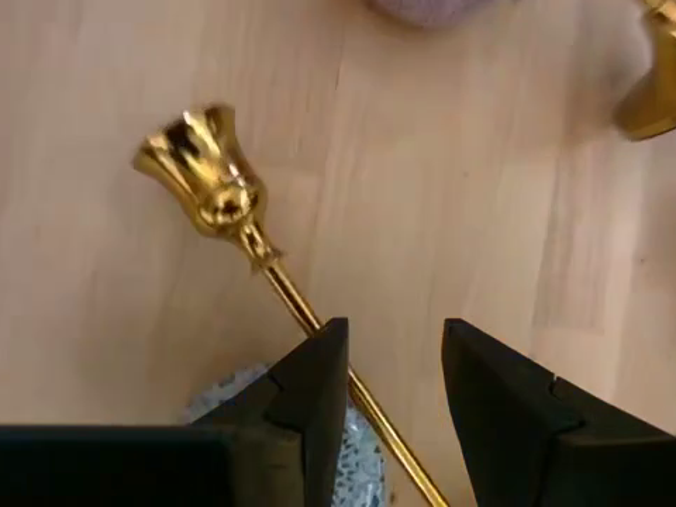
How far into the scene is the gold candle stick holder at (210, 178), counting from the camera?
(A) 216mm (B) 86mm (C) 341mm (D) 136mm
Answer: (D)
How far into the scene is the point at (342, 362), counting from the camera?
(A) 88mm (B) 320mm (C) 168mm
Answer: (A)
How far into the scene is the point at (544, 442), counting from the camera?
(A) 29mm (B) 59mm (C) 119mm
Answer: (B)
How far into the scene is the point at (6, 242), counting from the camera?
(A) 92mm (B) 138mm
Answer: (B)
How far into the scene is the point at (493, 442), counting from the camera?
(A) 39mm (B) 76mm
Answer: (B)
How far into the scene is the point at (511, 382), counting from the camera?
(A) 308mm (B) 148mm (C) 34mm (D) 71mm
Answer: (D)
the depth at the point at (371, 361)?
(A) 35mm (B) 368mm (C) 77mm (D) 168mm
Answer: (D)
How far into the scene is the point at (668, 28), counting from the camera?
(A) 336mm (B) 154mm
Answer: (B)
